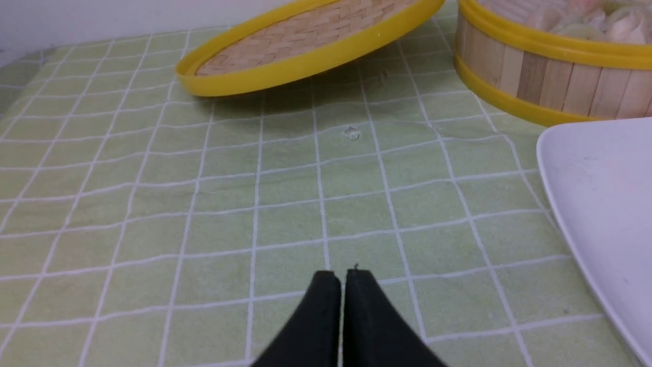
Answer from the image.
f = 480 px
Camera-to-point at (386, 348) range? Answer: It's 8.0 centimeters away.
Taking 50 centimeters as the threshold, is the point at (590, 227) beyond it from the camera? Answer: No
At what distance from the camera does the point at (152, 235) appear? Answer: Somewhere near 33.6 centimeters.
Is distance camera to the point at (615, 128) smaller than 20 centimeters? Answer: No
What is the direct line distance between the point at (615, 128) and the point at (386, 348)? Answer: Approximately 32.4 centimeters.
